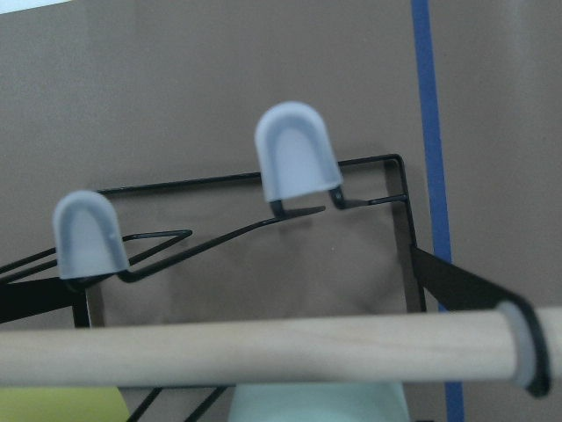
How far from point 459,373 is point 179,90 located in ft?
0.836

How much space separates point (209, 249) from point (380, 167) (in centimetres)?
12.4

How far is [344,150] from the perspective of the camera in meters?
0.261

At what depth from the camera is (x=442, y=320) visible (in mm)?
85

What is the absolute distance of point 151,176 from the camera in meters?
0.283

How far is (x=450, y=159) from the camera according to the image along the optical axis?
25.0 cm

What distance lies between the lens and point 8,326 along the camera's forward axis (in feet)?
0.976

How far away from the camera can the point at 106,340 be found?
96 mm

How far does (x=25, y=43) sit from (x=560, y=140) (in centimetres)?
37.2

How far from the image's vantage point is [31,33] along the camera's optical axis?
0.302m

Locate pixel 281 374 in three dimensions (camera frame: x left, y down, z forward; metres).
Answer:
(0.000, 0.034, 0.086)

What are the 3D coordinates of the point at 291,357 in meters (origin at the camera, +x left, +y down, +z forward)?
(-0.002, 0.030, 0.086)

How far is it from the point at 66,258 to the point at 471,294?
118mm

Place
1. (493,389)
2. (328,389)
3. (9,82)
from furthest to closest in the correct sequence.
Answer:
(9,82) → (493,389) → (328,389)

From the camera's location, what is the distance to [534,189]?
0.242m

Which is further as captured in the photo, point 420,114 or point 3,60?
point 3,60

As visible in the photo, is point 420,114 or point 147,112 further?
point 147,112

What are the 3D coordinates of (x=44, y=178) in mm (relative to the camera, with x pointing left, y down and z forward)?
(173, -25, 298)

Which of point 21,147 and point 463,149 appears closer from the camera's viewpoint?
point 463,149

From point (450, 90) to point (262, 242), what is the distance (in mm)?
152

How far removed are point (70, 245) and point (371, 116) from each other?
19.8 centimetres

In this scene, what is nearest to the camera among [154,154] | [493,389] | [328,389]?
[328,389]

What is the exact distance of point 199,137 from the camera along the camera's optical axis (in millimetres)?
278
